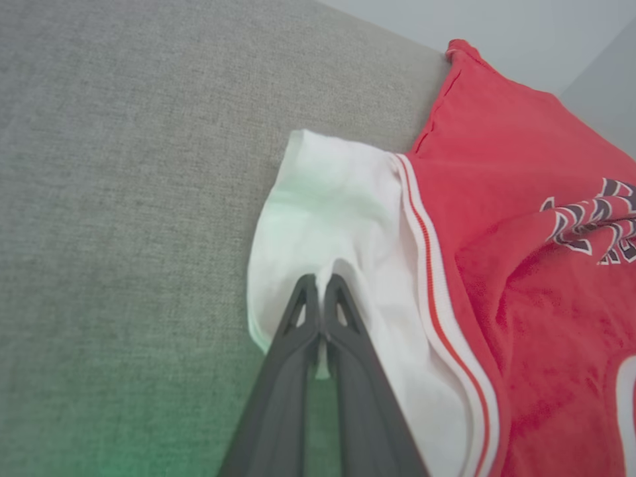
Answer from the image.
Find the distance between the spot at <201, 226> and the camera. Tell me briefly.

The z-distance from the camera to the spot at <201, 226> is 12.0 cm.

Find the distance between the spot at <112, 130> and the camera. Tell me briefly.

The z-distance from the camera to the spot at <112, 130> is 12.7 cm.

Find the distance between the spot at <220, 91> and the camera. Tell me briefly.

The z-distance from the camera to the spot at <220, 91> is 15.7 cm.

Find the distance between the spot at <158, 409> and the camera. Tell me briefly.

The z-distance from the camera to the spot at <158, 409> is 9.3 cm.

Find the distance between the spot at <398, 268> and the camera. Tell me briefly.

The z-distance from the camera to the spot at <398, 268> is 12.7 cm.

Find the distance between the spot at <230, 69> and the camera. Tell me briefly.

The z-distance from the camera to the spot at <230, 69> is 16.8 cm.

